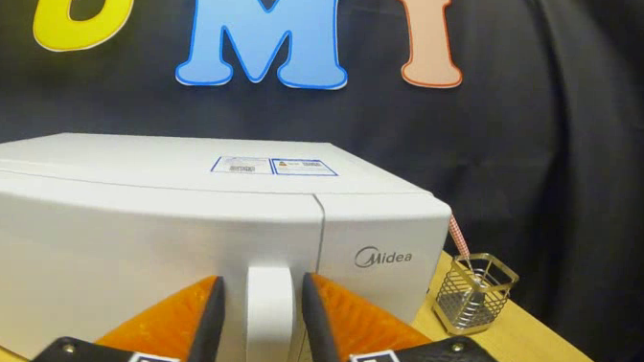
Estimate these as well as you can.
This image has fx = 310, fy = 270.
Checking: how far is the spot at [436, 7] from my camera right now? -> 58.0 cm
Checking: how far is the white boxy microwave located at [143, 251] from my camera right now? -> 12.5 cm
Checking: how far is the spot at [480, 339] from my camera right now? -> 32.2 cm
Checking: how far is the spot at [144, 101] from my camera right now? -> 51.1 cm
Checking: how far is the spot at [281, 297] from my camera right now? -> 12.4 cm
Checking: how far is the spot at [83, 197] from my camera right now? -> 11.7 cm
